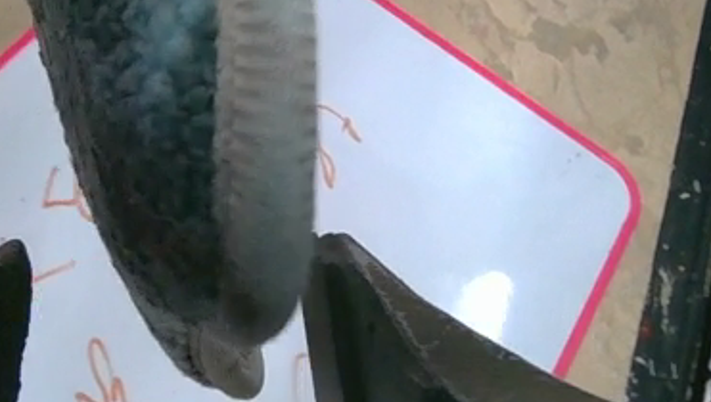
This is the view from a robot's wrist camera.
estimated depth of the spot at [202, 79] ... 2.4 in
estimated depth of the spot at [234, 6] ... 2.3 in
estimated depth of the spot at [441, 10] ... 18.6 in
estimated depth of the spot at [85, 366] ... 13.1 in
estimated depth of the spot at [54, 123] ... 14.5 in
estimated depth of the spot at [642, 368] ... 16.7 in
